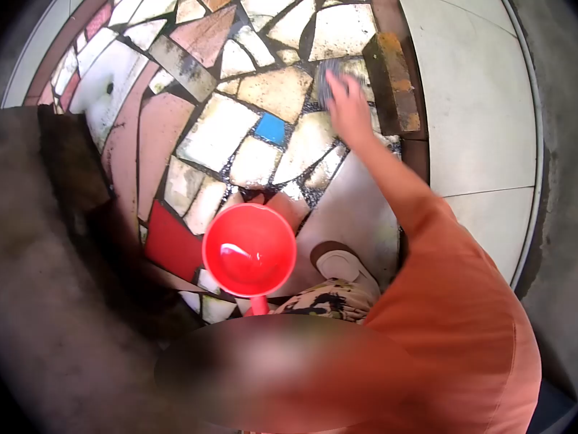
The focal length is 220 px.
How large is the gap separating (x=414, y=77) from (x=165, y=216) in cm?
71.8

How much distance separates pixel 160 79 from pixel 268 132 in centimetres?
36.7

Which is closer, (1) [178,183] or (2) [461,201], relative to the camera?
(2) [461,201]

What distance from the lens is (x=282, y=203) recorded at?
21.54 inches

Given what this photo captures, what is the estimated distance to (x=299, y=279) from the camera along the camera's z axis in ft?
2.004

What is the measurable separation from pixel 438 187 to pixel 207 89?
591mm

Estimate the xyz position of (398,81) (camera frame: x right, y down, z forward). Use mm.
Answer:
(219, -275, 351)

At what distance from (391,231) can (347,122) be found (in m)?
0.332

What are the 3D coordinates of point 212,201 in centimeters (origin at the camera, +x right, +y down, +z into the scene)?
(-20.0, -3.9, 55.4)

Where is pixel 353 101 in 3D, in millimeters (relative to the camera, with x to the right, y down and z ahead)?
(113, -205, 345)

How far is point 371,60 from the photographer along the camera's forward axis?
0.389 m

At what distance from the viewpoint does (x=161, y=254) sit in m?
0.620

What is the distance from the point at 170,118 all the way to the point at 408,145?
607 millimetres

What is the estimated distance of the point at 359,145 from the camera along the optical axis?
0.358m

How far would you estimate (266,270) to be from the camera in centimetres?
49.9

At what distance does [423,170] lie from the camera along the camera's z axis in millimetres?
405

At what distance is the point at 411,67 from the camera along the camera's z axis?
330mm

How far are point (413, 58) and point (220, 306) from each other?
33.66 inches

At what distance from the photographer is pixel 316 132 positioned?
49.6 cm
